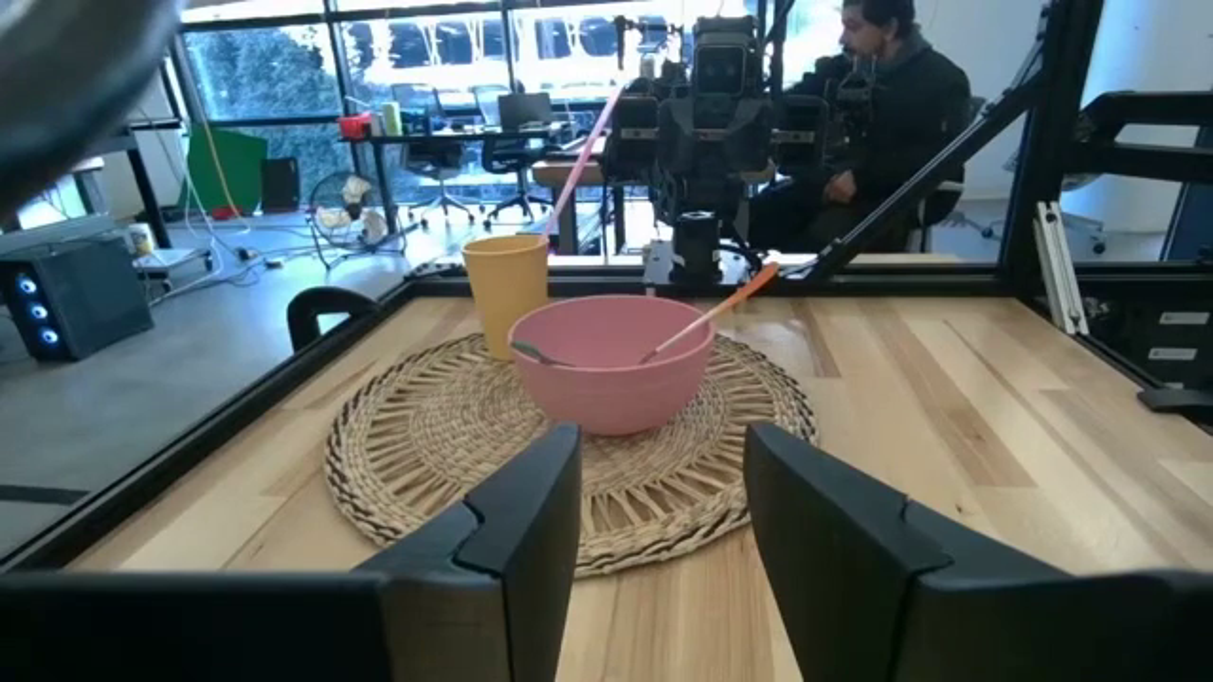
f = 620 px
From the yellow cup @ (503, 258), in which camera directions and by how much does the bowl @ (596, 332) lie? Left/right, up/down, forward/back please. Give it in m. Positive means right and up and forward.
(+0.081, -0.064, -0.012)
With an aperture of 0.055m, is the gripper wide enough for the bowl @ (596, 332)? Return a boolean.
false
